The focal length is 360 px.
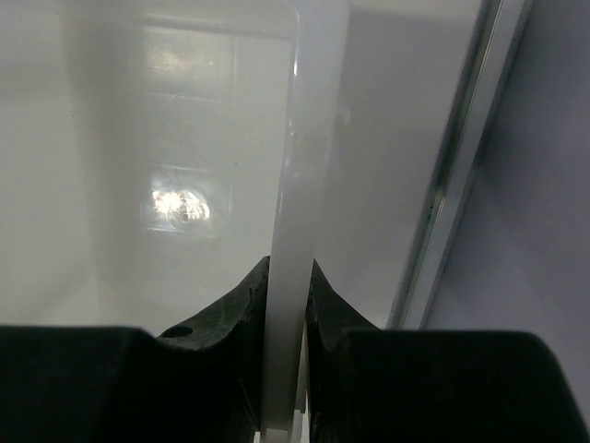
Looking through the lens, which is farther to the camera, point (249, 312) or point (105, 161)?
point (105, 161)

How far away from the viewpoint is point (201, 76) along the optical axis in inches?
5.92

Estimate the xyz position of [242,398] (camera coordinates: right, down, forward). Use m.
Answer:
(-0.013, 0.038, 0.077)

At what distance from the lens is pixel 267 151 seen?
0.540 feet

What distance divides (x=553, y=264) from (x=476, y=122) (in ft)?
0.24

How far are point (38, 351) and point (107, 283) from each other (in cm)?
18.8

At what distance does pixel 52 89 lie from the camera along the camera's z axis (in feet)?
0.50

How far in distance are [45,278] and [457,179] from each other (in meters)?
0.23

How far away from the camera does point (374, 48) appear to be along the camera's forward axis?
148 mm

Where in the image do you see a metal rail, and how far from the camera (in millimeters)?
(461,166), 180 millimeters

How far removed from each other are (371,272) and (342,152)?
0.231 feet

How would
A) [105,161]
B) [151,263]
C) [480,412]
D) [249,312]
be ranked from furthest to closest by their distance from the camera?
1. [151,263]
2. [105,161]
3. [249,312]
4. [480,412]

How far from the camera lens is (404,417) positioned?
0.03m

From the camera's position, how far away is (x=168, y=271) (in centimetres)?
19.5

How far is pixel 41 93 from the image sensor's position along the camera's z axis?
0.15 m

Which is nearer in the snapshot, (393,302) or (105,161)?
(105,161)

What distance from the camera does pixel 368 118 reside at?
161 mm

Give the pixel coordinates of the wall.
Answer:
(304, 138)

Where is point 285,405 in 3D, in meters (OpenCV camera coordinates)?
(-0.005, 0.050, 0.097)
